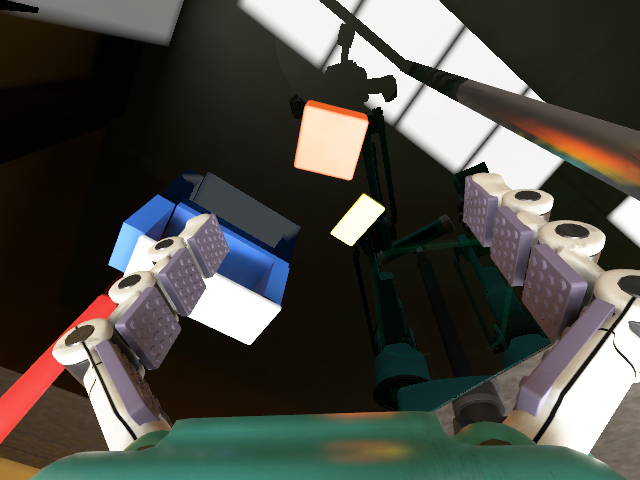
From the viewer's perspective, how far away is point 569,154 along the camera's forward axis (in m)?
0.13

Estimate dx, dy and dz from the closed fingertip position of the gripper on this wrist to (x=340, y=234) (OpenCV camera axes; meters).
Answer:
(0.015, 0.005, 0.197)

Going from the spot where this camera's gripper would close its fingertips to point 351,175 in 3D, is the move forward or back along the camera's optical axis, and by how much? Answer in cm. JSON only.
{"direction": "forward", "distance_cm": 13.3}

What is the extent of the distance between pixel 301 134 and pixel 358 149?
5.1 centimetres

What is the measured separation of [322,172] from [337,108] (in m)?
0.06

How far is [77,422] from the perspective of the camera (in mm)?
2288

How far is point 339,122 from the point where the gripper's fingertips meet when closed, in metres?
0.14

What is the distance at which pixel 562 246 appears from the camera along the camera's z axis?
8.4 centimetres

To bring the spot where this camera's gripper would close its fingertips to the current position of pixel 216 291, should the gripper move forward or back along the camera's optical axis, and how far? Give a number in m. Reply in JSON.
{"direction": "forward", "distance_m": 0.151}

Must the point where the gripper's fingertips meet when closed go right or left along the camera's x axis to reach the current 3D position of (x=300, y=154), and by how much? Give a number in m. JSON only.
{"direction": "left", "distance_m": 0.025}

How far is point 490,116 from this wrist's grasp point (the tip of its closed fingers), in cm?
14.2

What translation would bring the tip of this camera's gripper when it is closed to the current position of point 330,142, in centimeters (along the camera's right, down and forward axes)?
(0.1, -7.2, 11.8)

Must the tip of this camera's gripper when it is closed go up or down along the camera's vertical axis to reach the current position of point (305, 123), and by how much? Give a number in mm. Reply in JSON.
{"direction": "up", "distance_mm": 86}

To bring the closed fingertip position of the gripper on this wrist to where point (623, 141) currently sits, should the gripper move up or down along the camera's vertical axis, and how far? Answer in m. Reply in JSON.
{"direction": "up", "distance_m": 0.024}

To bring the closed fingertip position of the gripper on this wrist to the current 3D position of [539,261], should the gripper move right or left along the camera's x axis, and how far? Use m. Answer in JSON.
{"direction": "right", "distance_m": 0.052}

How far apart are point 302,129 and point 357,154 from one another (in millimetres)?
52

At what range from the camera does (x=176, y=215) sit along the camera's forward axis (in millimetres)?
341

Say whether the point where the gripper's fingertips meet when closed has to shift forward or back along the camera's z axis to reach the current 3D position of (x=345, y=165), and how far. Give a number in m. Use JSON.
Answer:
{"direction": "forward", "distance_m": 0.128}

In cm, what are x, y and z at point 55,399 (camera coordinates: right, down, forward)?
(-181.6, 109.5, 212.8)

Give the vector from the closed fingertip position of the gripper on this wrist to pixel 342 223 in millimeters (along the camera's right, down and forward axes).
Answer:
(17, -7, 190)
